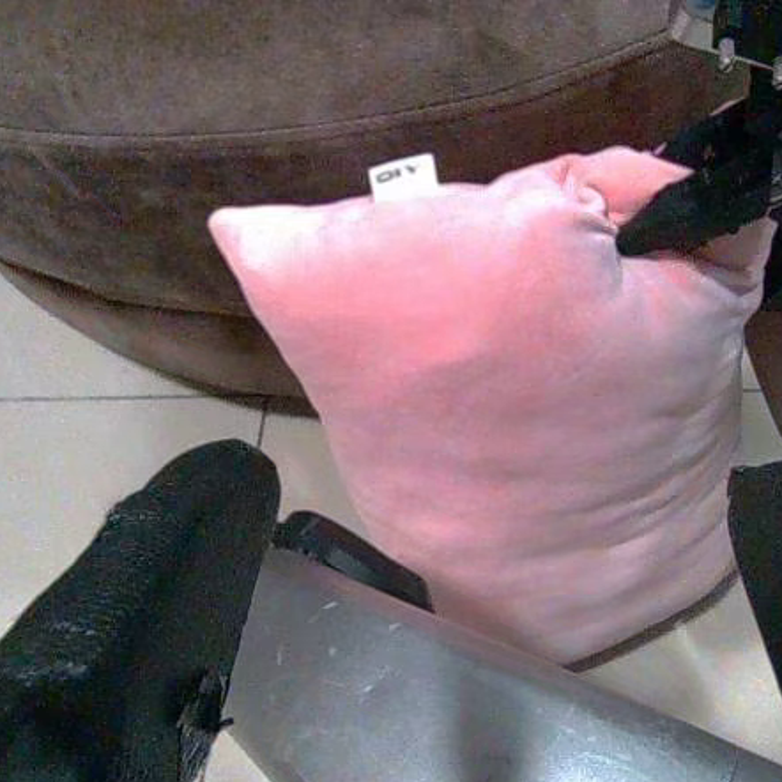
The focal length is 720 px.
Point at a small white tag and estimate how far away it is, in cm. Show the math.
Position in the image: (402, 177)
Edge pixels: (370, 185), (436, 172)
Apparent span = √((436 − 370)² + (185 − 172)²) = 67 px
Actual span ≈ 3.0 cm
Distance from the camera = focal length × actual span ÷ apparent span = 720 × 3.0 ÷ 67 = 32.2 cm
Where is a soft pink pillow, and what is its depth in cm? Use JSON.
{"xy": [524, 390], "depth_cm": 33.5}
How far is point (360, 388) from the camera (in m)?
0.352
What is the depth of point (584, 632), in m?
0.488
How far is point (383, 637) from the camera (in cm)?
17.5
